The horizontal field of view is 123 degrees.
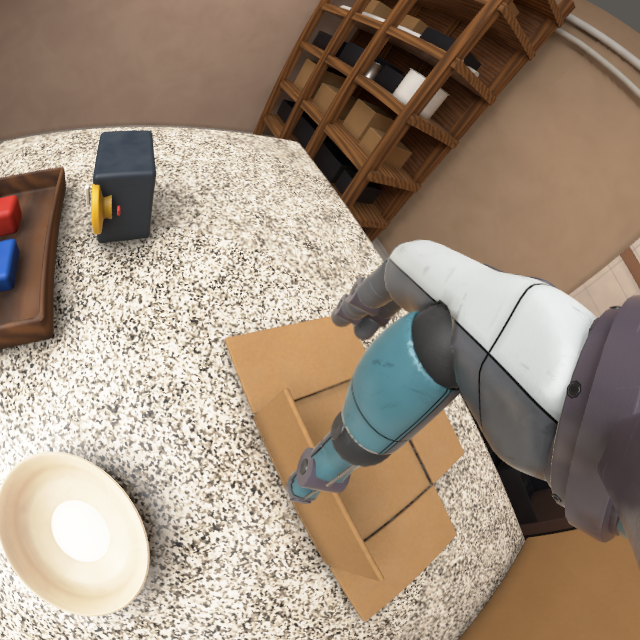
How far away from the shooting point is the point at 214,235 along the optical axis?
0.48 m

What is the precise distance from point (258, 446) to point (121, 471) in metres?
0.17

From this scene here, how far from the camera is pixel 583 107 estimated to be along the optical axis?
3.417ft

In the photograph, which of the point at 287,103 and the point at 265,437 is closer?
the point at 265,437

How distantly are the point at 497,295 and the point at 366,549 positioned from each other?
0.26 m

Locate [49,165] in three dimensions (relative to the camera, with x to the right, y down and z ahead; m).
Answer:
(-0.554, -0.316, 0.374)

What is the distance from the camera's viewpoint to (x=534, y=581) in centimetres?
29.5

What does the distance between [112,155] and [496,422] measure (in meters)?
0.48

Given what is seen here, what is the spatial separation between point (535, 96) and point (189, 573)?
8.807ft

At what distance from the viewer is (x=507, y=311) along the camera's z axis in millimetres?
71

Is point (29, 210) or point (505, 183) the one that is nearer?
point (29, 210)

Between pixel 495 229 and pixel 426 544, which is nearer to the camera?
pixel 426 544

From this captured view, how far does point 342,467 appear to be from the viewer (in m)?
0.13

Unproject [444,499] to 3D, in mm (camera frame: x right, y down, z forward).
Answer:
(212, 306, 416)

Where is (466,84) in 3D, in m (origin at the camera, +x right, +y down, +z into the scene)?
(0.930, -1.495, 1.322)

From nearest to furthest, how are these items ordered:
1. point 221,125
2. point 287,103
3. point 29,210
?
point 29,210, point 287,103, point 221,125

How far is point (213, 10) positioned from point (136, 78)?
897 millimetres

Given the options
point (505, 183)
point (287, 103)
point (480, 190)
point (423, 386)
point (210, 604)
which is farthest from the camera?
point (287, 103)

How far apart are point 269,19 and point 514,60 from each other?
2.08 meters

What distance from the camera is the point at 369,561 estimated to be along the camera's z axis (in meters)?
0.21

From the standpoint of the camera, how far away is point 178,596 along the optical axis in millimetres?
198

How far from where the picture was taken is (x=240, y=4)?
1.46m

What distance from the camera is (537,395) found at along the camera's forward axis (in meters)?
0.06
